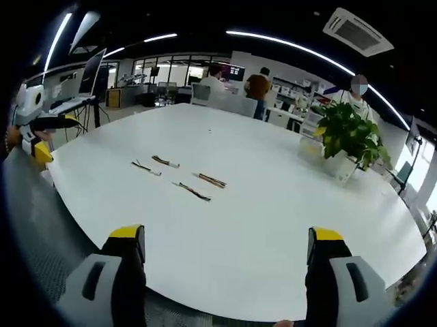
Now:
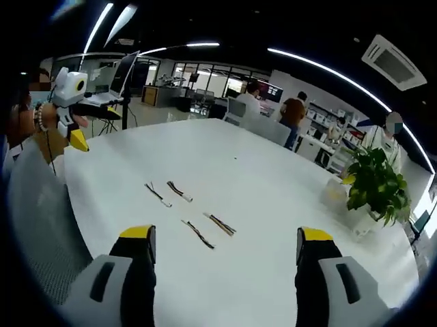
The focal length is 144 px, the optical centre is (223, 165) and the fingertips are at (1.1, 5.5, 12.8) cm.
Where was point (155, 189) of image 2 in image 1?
[141, 163]
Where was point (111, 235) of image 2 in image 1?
[109, 217]
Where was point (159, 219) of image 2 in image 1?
[150, 187]
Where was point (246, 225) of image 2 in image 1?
[235, 178]
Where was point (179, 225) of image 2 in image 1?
[171, 187]
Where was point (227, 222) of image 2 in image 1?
[216, 178]
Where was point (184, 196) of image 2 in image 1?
[171, 164]
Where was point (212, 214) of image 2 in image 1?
[200, 173]
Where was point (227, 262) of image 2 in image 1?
[226, 210]
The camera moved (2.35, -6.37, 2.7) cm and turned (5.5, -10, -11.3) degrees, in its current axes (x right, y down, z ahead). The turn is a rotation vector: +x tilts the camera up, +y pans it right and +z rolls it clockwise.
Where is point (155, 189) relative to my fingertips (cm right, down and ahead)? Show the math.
Same point in image 1: (141, 163)
Lens distortion: too large to triangulate
Estimated depth: about 32.6 cm
Right of the camera: about -17.0 cm
Down from the camera: about 5.9 cm
Offset = (right, down, depth) - fingertips = (-17.0, 5.9, 32.6) - (1.1, 5.5, 12.8) = (-18.1, 0.4, 19.8) cm
Would closing now pinch that exact spot? no
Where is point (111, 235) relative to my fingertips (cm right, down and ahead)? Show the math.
Same point in image 1: (109, 217)
Lens distortion: too large to triangulate
Estimated depth: about 18.1 cm
Right of the camera: about -20.7 cm
Down from the camera: about 12.9 cm
Offset = (right, down, depth) - fingertips = (-20.7, 12.9, 18.1) - (1.1, 5.5, 12.8) = (-21.8, 7.4, 5.3) cm
Would closing now pinch that exact spot? no
